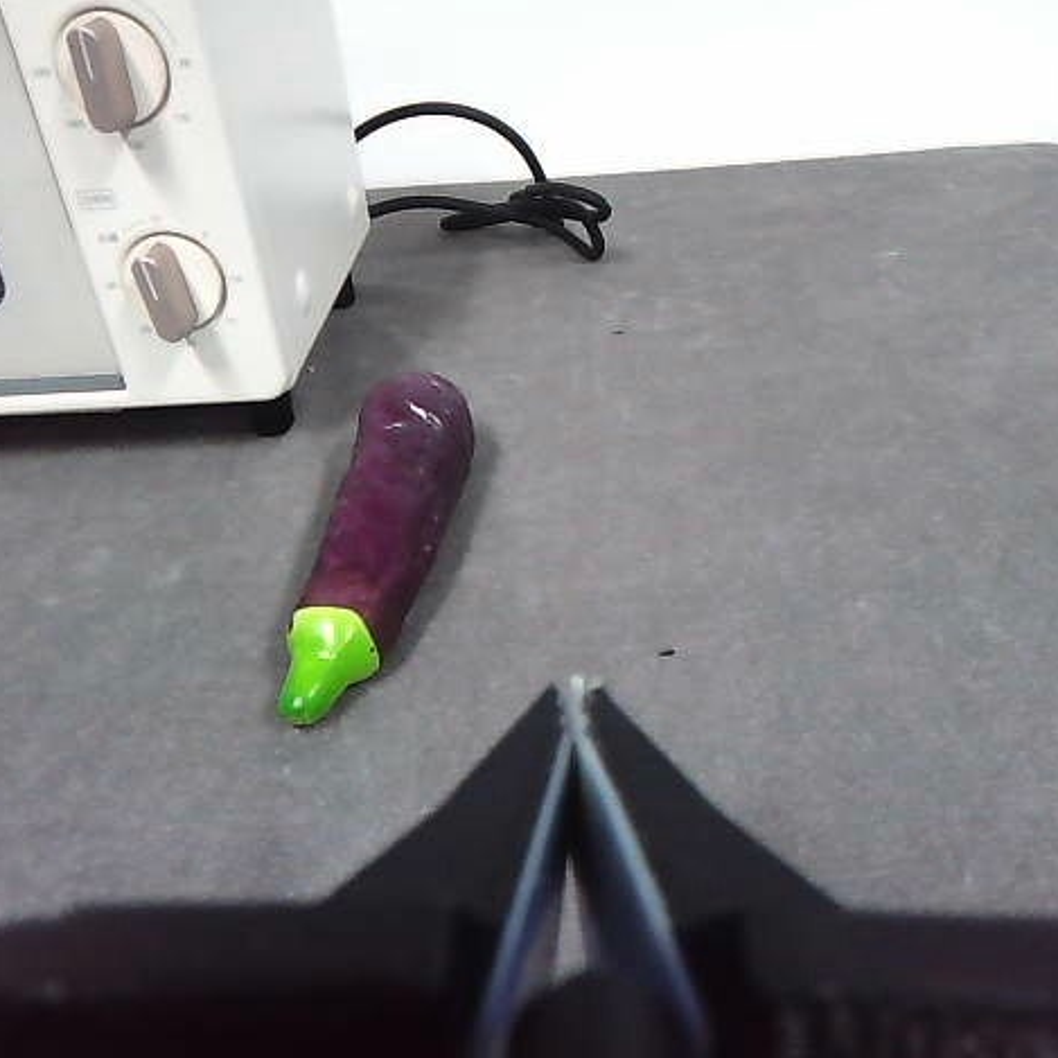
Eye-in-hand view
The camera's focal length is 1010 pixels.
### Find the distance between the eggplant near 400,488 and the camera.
33.8 cm.

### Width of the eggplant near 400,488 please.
3.4 cm.

